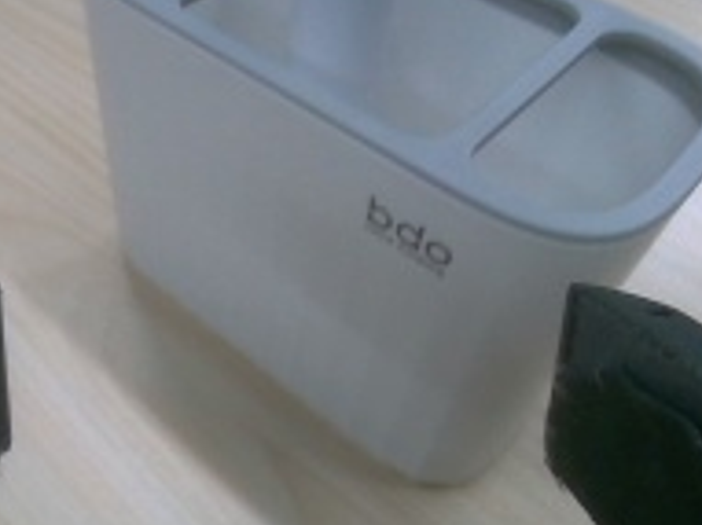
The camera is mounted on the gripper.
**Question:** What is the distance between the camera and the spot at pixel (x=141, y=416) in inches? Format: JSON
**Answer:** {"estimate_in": 9.2}

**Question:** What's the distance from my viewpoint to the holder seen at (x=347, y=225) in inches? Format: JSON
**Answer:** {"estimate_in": 6.9}

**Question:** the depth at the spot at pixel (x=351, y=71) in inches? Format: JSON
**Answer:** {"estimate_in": 7.8}

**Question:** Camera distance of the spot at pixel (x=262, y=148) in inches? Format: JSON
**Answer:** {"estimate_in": 7.0}

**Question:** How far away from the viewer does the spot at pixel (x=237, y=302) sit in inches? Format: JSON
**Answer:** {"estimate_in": 9.1}

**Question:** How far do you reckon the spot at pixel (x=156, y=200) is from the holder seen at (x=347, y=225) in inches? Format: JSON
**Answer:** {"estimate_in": 2.9}

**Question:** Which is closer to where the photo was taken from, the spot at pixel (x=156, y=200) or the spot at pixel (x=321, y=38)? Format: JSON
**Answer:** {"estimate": "spot at pixel (x=321, y=38)"}

